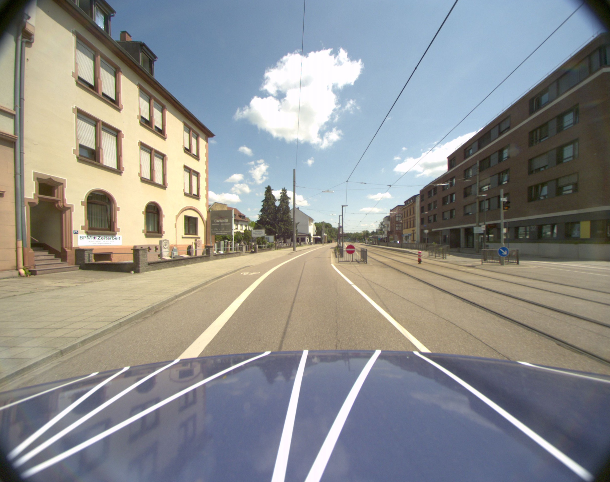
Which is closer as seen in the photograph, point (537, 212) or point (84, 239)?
point (84, 239)

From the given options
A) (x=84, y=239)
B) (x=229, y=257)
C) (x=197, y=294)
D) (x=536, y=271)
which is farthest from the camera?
(x=229, y=257)

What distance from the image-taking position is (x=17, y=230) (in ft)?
24.8

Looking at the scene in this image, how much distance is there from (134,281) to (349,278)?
8.42 meters

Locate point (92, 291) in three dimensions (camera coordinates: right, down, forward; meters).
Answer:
(-6.53, 1.48, 6.55)

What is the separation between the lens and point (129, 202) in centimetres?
1192

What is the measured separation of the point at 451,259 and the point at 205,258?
1882cm

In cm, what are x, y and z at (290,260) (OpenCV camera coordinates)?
(-136, 142, 1822)

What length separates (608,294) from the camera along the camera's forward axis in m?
6.37

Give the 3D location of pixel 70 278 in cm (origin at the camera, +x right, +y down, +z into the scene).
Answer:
(-902, 134, 822)

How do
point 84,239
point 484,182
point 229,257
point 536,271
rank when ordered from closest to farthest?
point 84,239 < point 536,271 < point 229,257 < point 484,182

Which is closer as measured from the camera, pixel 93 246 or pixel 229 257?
pixel 93 246

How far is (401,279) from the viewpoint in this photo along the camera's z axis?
912 cm

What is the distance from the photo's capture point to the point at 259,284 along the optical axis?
333 inches

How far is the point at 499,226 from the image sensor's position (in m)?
27.5

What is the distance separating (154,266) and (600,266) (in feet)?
84.1

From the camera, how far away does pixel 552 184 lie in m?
20.3

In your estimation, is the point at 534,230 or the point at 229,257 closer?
the point at 229,257

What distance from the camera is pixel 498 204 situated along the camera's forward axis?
27.6m

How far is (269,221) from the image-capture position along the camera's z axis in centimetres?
5762

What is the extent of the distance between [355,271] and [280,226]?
48.0 meters

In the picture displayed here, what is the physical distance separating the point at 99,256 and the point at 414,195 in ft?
218

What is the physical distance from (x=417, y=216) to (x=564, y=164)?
3983 cm
